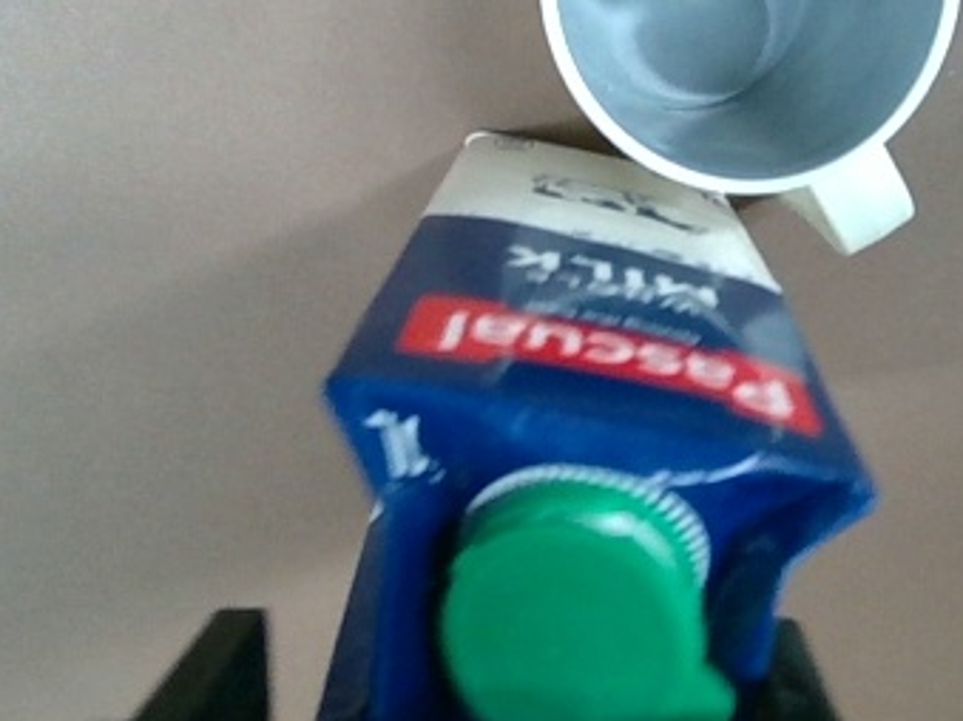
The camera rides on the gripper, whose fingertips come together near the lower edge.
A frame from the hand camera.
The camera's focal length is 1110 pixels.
how far is the handle located at x=859, y=200 off the gripper centerline, left or right in millimetres? Just the number. Count left as positive.
-71
I need to point straight at the green cap located at x=575, y=597. How much left/right, how much up/down in millimetres? Just the number. Count left and up as positive.
-11, +31
Along the line the hand is pointing, how far ahead of the fingertips does the handle located at x=859, y=200 lie in millimetres? Just the number.
77
